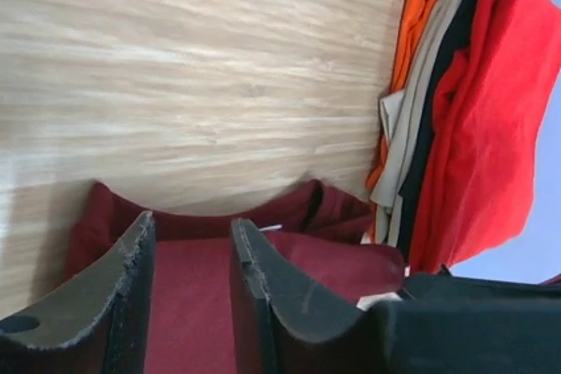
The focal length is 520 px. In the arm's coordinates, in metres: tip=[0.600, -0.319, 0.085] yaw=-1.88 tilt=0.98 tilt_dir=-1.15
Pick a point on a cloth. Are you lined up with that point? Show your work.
Cloth: pixel (491, 98)
Going straight down, the gripper lands at: (71, 178)
Offset right in the picture ≈ 0.285 m
Offset up in the picture ≈ 0.001 m
Picture right, in the arm's axes = (cos(yaw), sin(yaw)) = (cos(-1.88), sin(-1.88)) = (-0.304, -0.953)
Picture up, in the arm's axes = (-sin(yaw), cos(yaw)) = (0.953, -0.304)
Move = offset right × picture right + offset up × picture up = 0.285 × (-0.304, -0.953) + 0.001 × (0.953, -0.304) = (-0.086, -0.272) m
Goal = tip + move = (0.600, -0.319) + (-0.086, -0.272) = (0.514, -0.591) m
Length of the move = √((-0.086)² + (-0.272)²) = 0.285 m
Lined up (within 0.02 m)? 0.285 ≥ 0.02, so no
